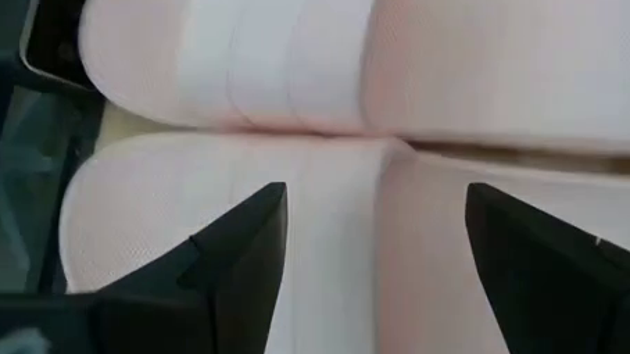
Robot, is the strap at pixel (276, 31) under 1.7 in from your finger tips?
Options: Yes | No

No

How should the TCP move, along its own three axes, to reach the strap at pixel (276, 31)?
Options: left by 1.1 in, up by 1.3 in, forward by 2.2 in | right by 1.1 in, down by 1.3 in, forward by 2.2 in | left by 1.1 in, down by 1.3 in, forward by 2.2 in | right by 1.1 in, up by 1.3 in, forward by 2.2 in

left by 1.1 in, up by 1.3 in, forward by 2.2 in

